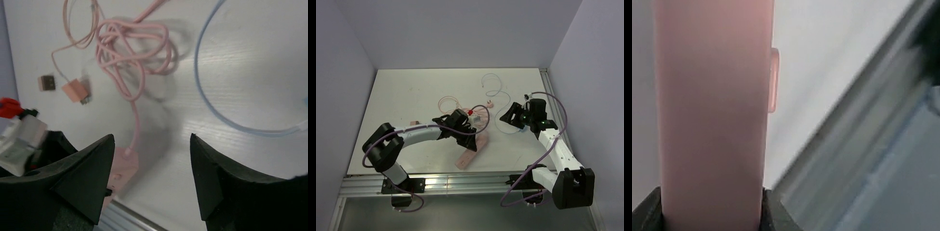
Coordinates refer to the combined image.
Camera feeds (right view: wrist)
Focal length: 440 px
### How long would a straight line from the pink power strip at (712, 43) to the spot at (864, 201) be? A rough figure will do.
It comes to 26cm.

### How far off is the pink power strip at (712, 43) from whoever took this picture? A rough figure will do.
I'd estimate 9cm.

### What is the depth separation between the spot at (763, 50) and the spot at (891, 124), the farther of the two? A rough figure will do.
I'd say 24cm.

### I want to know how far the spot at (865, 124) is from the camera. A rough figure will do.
Looks like 30cm.

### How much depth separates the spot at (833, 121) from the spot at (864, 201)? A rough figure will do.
Close to 5cm.

